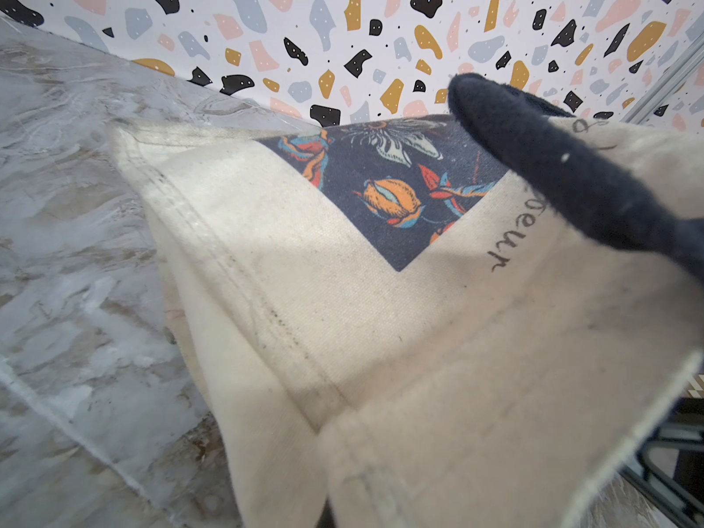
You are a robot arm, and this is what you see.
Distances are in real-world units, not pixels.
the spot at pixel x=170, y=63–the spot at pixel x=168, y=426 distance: 48.1 centimetres
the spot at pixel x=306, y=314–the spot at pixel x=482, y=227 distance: 8.9 centimetres
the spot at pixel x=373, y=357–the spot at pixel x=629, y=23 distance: 78.7 centimetres
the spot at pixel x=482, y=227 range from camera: 13.6 centimetres
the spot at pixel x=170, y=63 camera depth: 46.5 centimetres
